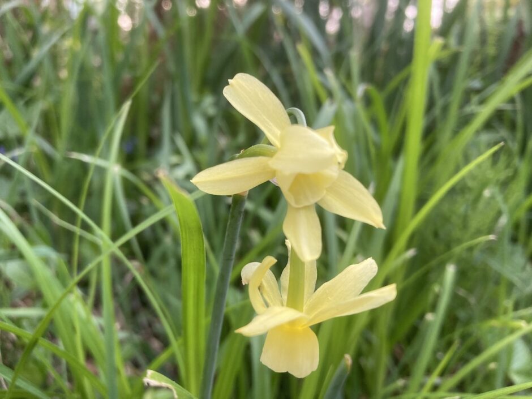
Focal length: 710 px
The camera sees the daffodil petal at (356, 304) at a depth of eighteen centimetres.
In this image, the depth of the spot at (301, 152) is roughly seventeen centimetres.
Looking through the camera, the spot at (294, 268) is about nineteen centimetres away.
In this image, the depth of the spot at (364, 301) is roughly eighteen centimetres.
